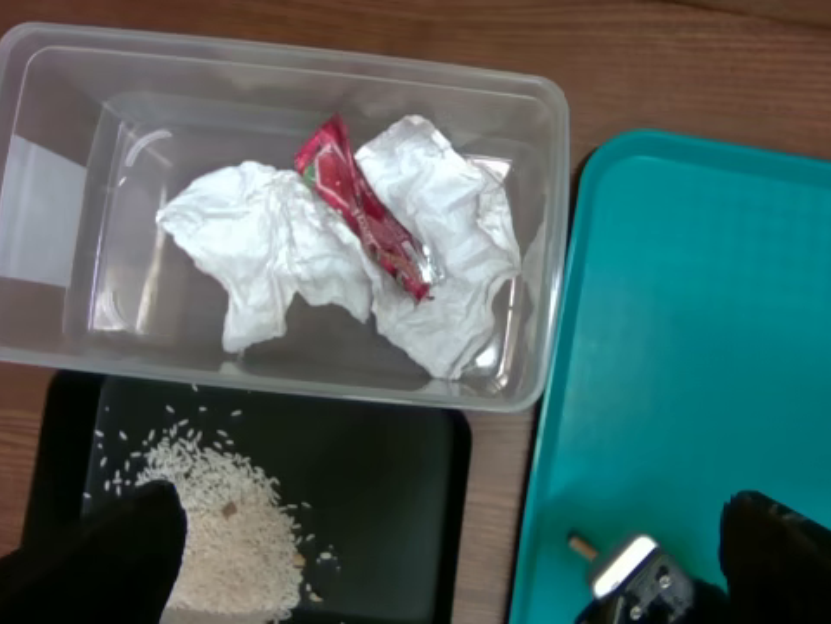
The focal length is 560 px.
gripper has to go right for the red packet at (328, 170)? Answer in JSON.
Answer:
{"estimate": false}
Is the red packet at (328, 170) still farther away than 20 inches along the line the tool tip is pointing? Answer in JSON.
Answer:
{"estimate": false}
